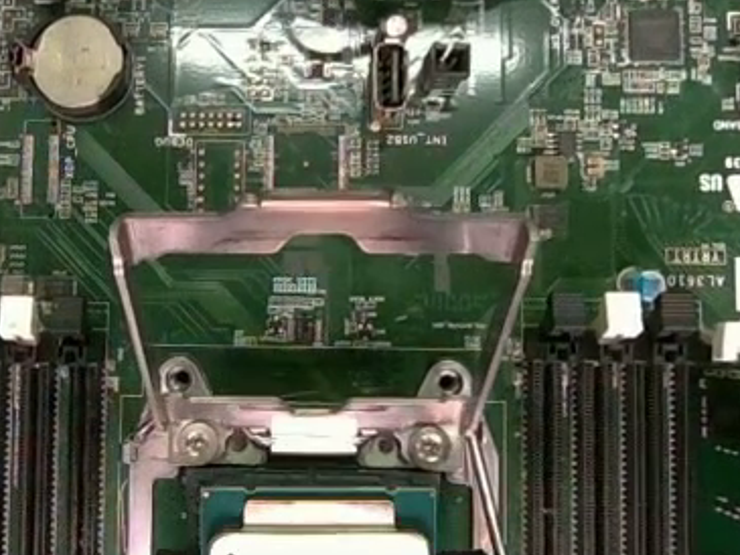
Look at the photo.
(1) Camera-to-coin battery seen at (x=74, y=67) range?
A. 6.3 in B. 2.9 in C. 1.3 in D. 0.6 in
Solution: A
(2) Can you tell how far pixel (x=244, y=487) is from the camera?
A. 2.8 in B. 5.9 in
Solution: B
(3) What depth would a depth sensor at the camera report for pixel (x=728, y=138)?
A. 1.7 in B. 3.4 in C. 7.0 in
Solution: C
(4) Could you estimate how far pixel (x=244, y=108) is from the camera?
A. 11.3 in B. 6.7 in
Solution: B
(5) Along the viewing direction, how far away is pixel (x=276, y=33)?
A. 6.7 in B. 13.3 in
Solution: A
(6) Give me the depth of pixel (x=363, y=49).
A. 10.2 in B. 6.8 in
Solution: B
(7) Camera-to-pixel (x=461, y=171) range?
A. 11.2 in B. 6.8 in C. 4.1 in
Solution: B
